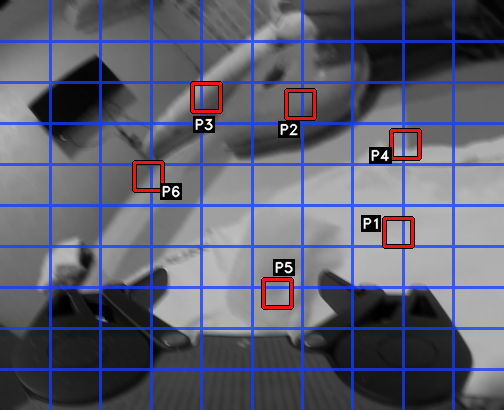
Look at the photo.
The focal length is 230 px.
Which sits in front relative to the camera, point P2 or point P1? point P1
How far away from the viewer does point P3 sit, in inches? about 28 in
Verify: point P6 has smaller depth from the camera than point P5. no
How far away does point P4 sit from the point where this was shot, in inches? about 8 in
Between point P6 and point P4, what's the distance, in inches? about 45 in
